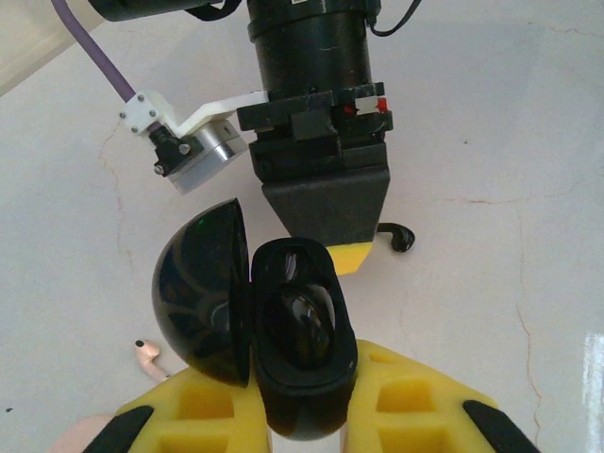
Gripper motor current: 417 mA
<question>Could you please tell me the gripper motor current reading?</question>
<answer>417 mA</answer>
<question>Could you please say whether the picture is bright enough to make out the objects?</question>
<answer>Yes, the scene is evenly and brightly lit, so the objects are easy to make out.</answer>
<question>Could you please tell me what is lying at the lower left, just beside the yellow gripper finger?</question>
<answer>It is a pale pink earbud with a stem.</answer>
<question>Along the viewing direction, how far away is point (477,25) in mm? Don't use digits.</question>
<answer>Three hundred ninety millimetres.</answer>
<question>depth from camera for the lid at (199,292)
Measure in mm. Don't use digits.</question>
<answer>Seventy millimetres.</answer>
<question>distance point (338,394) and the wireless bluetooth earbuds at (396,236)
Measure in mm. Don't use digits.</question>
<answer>One hundred eighty-one millimetres.</answer>
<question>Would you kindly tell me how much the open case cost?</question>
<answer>I'm sorry, but the photo doesn't show what the case cost, so I can't tell.</answer>
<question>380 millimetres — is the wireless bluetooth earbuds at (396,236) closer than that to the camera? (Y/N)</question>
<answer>Y.</answer>
